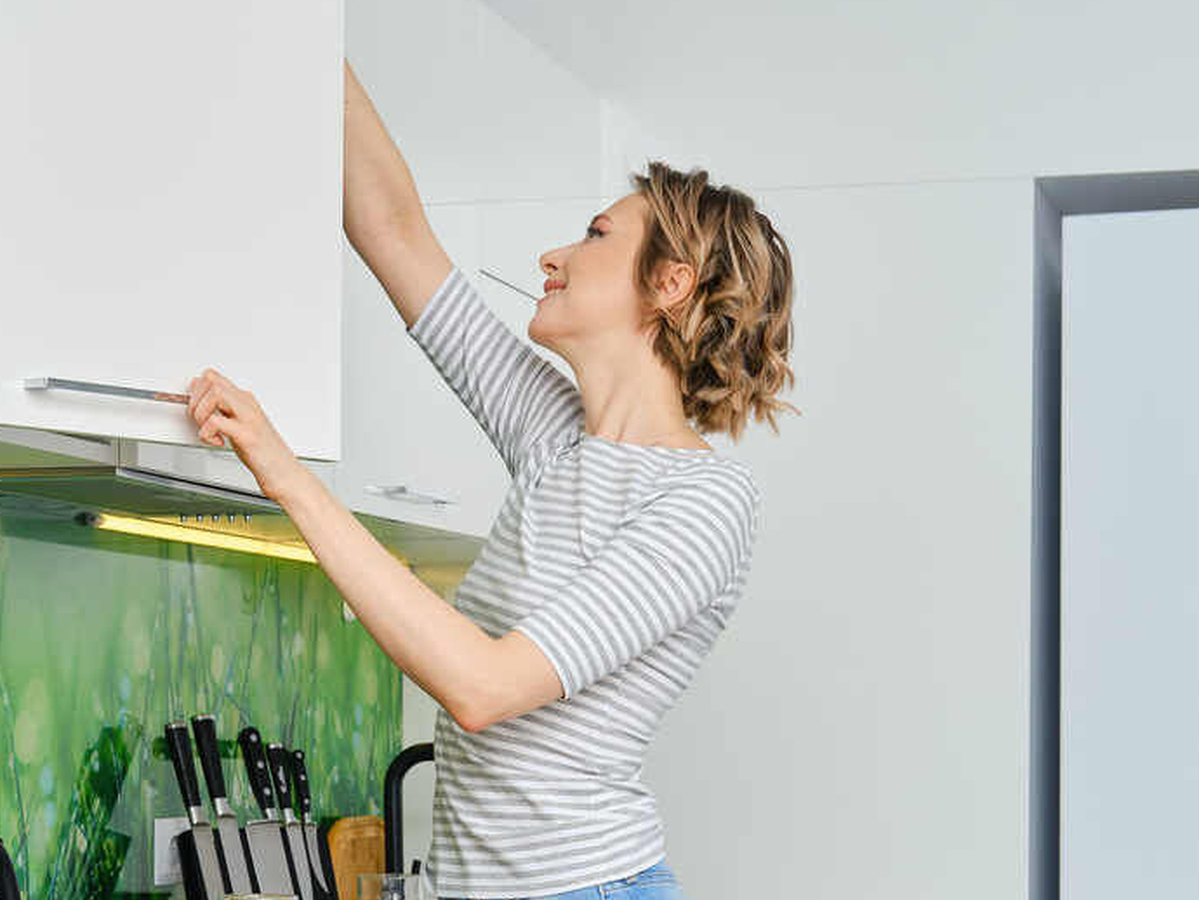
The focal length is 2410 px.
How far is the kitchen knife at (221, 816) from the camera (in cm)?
298.2
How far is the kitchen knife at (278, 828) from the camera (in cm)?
309.2
